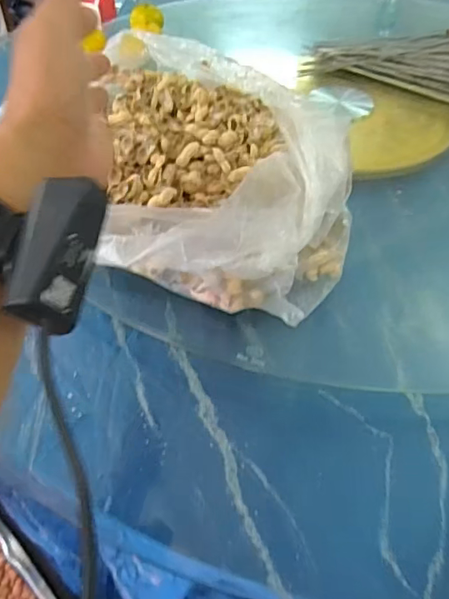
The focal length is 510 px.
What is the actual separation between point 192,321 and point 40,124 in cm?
27.0

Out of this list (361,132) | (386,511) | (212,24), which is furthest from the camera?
(212,24)

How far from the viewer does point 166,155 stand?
51.0 cm

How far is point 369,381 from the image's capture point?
466mm

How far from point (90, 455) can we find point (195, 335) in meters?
0.15

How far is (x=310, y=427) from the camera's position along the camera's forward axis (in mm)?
436

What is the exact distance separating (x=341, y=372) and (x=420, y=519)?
139 millimetres

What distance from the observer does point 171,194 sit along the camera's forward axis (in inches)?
19.09

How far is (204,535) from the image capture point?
376mm

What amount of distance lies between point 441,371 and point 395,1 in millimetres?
989

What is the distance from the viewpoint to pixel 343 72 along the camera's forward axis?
2.677 feet

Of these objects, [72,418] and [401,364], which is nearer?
[72,418]

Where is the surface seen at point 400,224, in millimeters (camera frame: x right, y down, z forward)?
(205, -87, 603)

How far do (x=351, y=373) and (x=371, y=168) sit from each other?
32.1 centimetres

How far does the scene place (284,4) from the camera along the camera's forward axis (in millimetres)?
1037

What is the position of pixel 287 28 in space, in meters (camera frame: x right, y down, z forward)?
(0.127, -0.544, 1.047)

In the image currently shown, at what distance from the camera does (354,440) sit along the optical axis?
429 millimetres

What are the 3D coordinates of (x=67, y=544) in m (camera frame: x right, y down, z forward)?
(-0.171, 0.266, 0.542)

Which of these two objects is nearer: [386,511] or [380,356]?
[386,511]

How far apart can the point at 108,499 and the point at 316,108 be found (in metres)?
0.34

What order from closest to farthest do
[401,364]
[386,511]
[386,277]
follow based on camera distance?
[386,511] → [401,364] → [386,277]

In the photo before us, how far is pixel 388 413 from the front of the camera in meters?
0.44

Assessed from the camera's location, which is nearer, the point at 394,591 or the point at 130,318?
the point at 394,591
